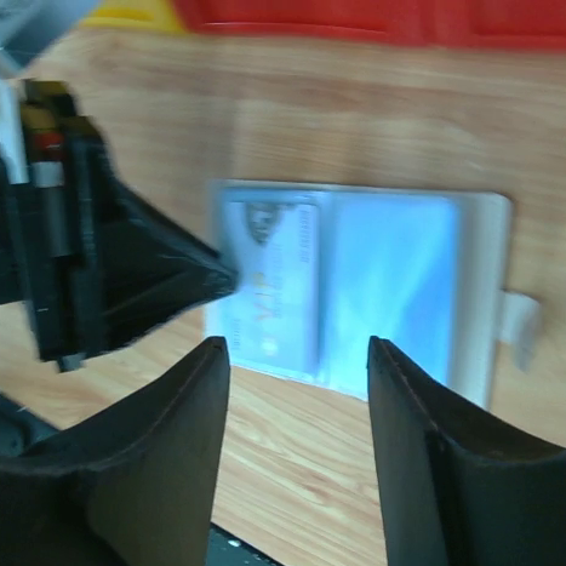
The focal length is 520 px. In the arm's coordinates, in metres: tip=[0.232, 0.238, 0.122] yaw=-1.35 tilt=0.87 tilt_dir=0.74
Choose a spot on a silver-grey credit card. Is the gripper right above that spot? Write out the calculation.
Silver-grey credit card: at (270, 308)
Going straight down, the gripper lands at: (402, 297)
Gap right in the image ≈ -0.072 m
Gap up in the image ≈ -0.011 m
Image right, in the arm's axes = (cos(yaw), sin(yaw)) = (cos(-1.35), sin(-1.35)) = (0.219, -0.976)
Image up, in the arm's axes = (-sin(yaw), cos(yaw)) = (0.976, 0.219)
Move = gap right * image right + gap up * image up = -0.072 * (0.219, -0.976) + (-0.011) * (0.976, 0.219) = (-0.027, 0.068) m
Goal = tip + move = (0.232, 0.238) + (-0.027, 0.068) = (0.205, 0.306) m
Distance to move = sqrt((-0.027)^2 + 0.068^2) = 0.073 m
Lined up (within 0.02 m)? 0.073 >= 0.02, so no
